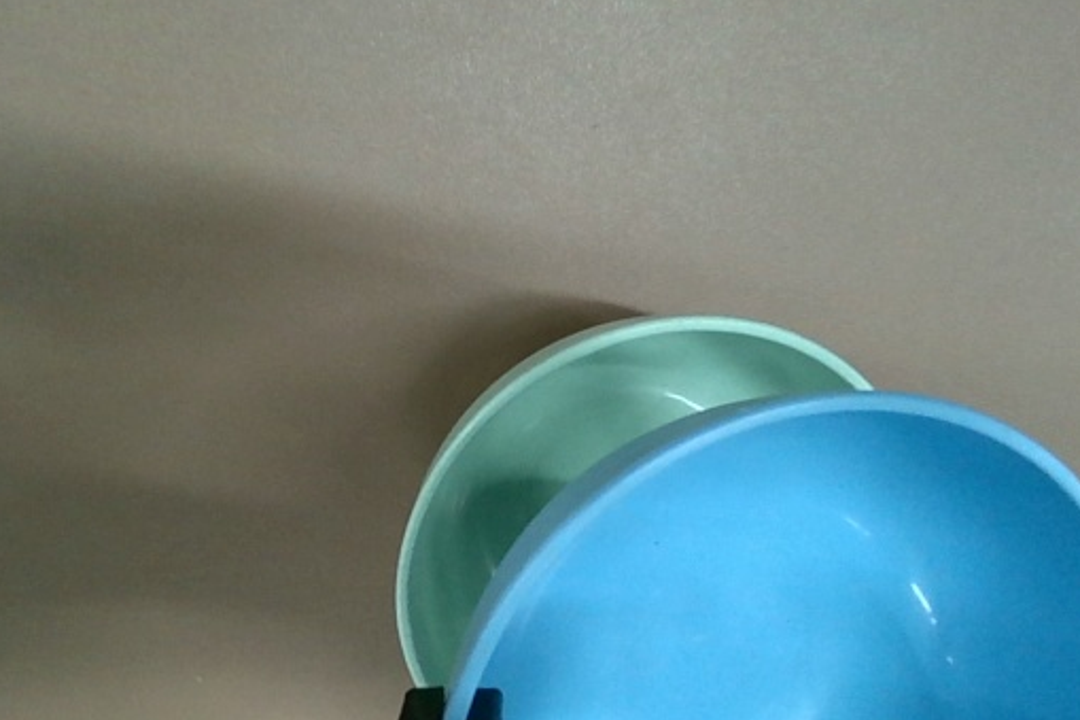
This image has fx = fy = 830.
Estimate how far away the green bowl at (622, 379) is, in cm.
19.2
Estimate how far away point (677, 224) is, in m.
0.229
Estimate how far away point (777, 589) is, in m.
0.168
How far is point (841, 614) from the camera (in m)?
0.168
